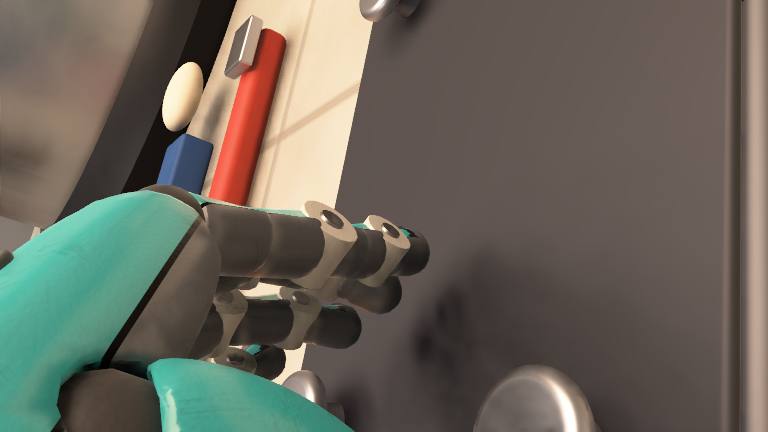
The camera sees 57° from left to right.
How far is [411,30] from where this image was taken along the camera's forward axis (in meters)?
0.20

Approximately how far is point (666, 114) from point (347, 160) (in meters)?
0.11

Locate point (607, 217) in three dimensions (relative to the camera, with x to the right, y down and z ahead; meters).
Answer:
(0.036, 0.000, 0.116)

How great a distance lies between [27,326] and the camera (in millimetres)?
57

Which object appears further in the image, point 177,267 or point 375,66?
point 375,66

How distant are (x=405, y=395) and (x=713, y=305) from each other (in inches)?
2.73

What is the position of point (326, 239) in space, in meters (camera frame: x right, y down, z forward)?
(-0.009, 0.004, 0.110)

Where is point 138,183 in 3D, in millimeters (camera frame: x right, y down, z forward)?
(-191, -25, 552)

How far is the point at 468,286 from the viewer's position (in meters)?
0.14

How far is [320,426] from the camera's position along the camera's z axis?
0.205ft

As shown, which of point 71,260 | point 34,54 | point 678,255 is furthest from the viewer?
point 34,54

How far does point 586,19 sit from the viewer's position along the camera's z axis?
0.449ft

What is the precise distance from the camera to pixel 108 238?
72 millimetres

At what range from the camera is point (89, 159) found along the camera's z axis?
58.1 cm

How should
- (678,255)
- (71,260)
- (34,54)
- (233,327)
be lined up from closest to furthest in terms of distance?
(71,260) → (678,255) → (233,327) → (34,54)

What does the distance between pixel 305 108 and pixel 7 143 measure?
34.0 centimetres

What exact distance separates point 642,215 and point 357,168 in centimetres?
10.3

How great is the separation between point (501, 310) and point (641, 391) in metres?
0.03

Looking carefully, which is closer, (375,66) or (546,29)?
(546,29)

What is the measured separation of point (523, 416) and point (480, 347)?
0.105 ft

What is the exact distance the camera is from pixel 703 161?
0.10 meters

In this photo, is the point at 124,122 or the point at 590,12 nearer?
the point at 590,12

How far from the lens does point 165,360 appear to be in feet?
0.20
